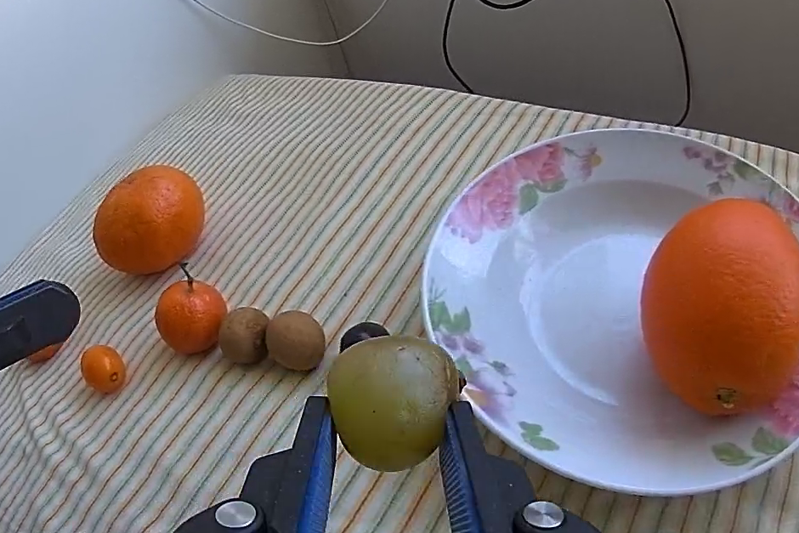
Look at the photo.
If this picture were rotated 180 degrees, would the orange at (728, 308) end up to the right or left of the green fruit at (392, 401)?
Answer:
Left
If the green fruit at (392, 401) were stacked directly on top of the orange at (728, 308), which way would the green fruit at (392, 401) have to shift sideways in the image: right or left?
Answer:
Right
